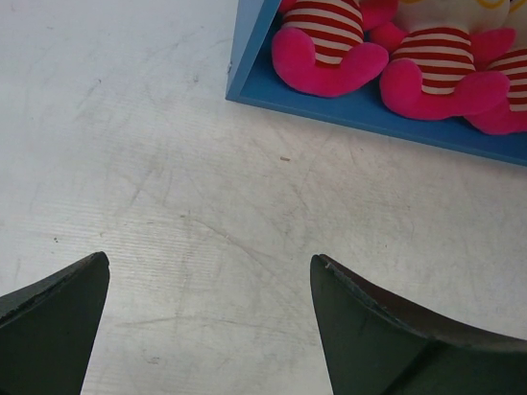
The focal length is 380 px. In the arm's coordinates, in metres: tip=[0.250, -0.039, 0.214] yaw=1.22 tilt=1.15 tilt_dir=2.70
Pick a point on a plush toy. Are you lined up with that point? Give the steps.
Plush toy: at (323, 58)
Going straight down, the gripper lands at: (174, 291)
Error right in the image ≈ 0.122 m
Error up in the image ≈ 0.212 m
Image right, in the arm's axes = (cos(yaw), sin(yaw)) = (cos(1.22), sin(1.22)) = (0.344, 0.939)
Image up, in the arm's axes = (-sin(yaw), cos(yaw)) = (-0.939, 0.344)
Move = error right × image right + error up × image up = 0.122 × (0.344, 0.939) + 0.212 × (-0.939, 0.344) = (-0.157, 0.187) m
Goal = tip + move = (0.250, -0.039) + (-0.157, 0.187) = (0.093, 0.148) m
Length of the move = √((-0.157)² + 0.187²) = 0.244 m
Lined up (within 0.02 m)? 0.244 ≥ 0.02, so no
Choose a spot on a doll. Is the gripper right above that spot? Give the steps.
Doll: at (512, 115)
Going straight down, the gripper lands at: (174, 291)
Error right in the image ≈ 0.338 m
Error up in the image ≈ 0.185 m
Image right, in the arm's axes = (cos(yaw), sin(yaw)) = (cos(1.22), sin(1.22)) = (0.344, 0.939)
Image up, in the arm's axes = (-sin(yaw), cos(yaw)) = (-0.939, 0.344)
Move = error right × image right + error up × image up = 0.338 × (0.344, 0.939) + 0.185 × (-0.939, 0.344) = (-0.057, 0.381) m
Goal = tip + move = (0.250, -0.039) + (-0.057, 0.381) = (0.193, 0.342) m
Length of the move = √((-0.057)² + 0.381²) = 0.385 m
Lined up (within 0.02 m)? 0.385 ≥ 0.02, so no
